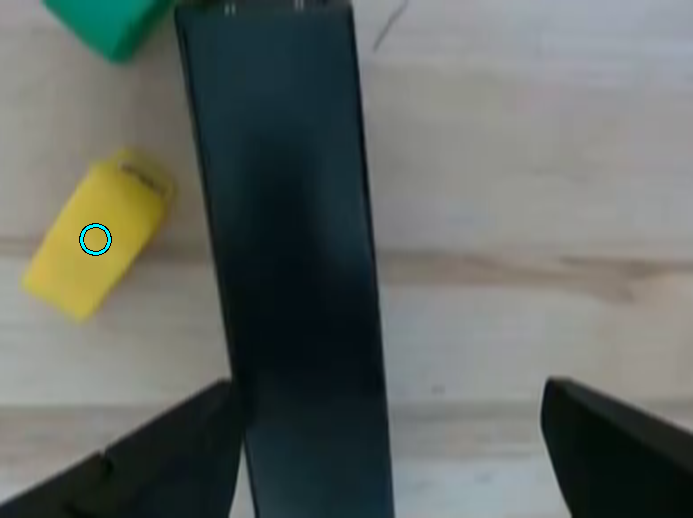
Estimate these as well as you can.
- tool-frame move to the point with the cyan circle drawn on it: left 6 centimetres; up 3 centimetres; forward 2 centimetres
